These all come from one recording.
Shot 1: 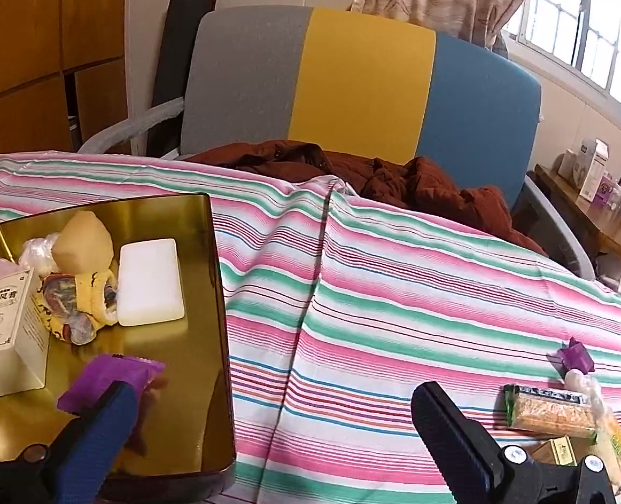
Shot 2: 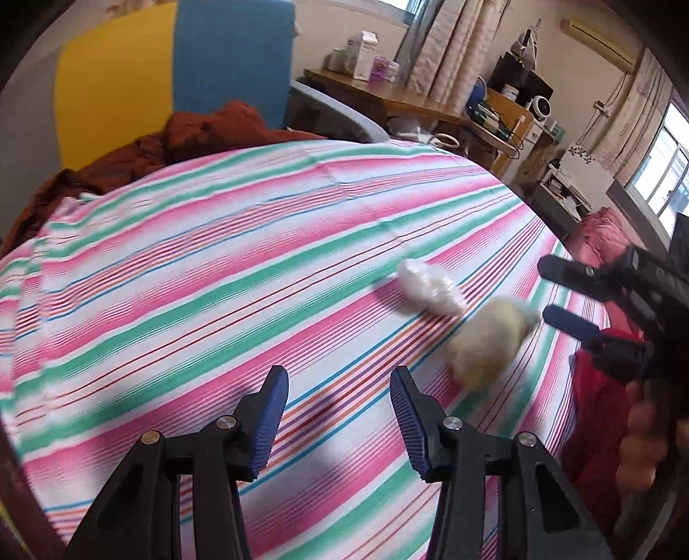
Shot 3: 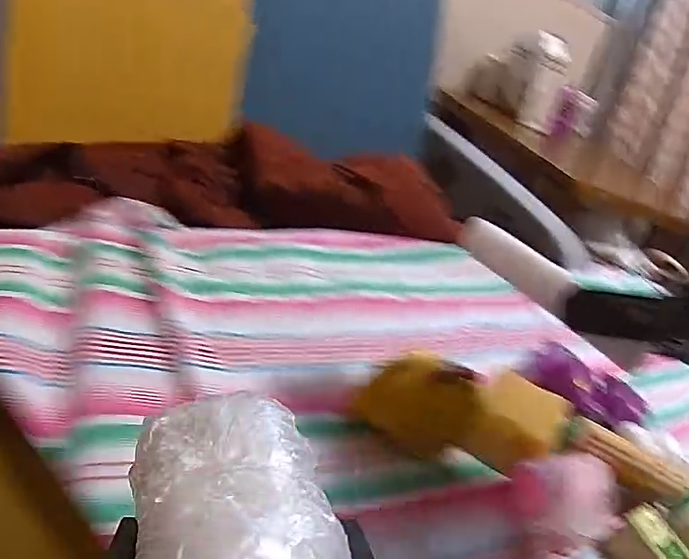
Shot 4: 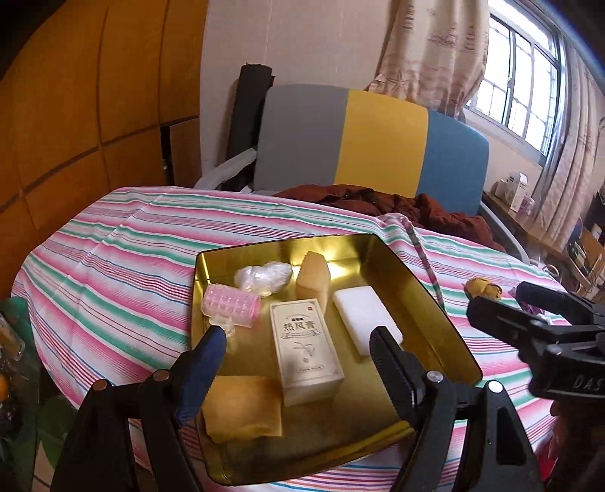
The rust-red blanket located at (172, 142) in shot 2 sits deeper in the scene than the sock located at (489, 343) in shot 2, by 21 cm.
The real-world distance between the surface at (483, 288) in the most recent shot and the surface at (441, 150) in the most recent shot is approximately 82 cm.
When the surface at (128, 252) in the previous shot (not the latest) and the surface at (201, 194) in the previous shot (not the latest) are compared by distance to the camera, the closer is the surface at (128, 252) in the previous shot (not the latest).
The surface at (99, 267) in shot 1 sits 26 cm from the camera.
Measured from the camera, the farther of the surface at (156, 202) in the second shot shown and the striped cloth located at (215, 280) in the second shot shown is the surface at (156, 202) in the second shot shown.
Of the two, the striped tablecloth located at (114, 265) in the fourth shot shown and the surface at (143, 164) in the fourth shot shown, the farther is the surface at (143, 164) in the fourth shot shown.
